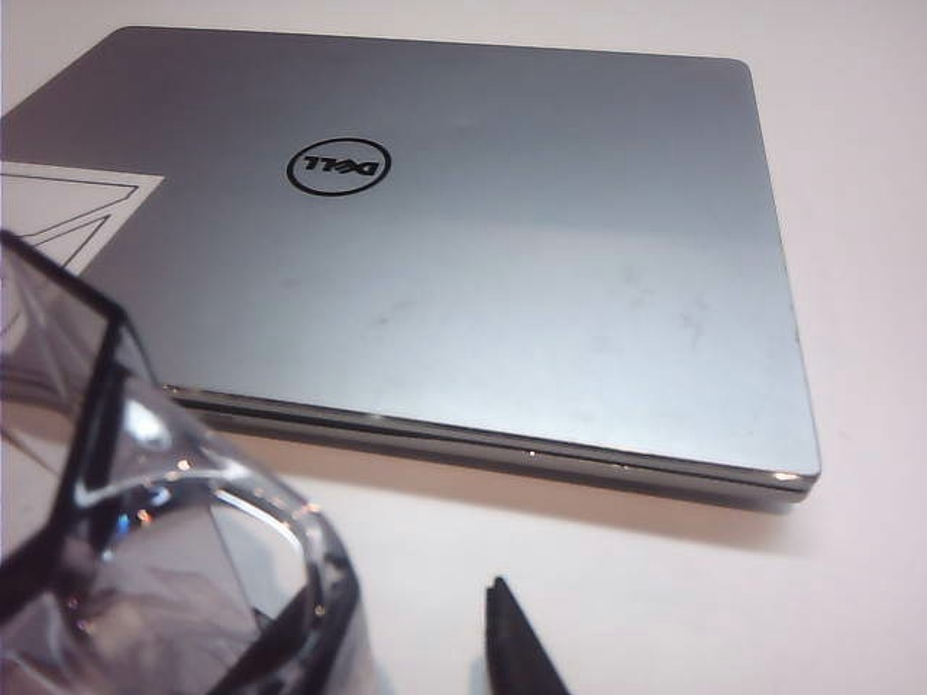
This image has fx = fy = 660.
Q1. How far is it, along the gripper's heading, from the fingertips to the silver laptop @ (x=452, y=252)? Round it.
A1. Roughly 0.14 meters.

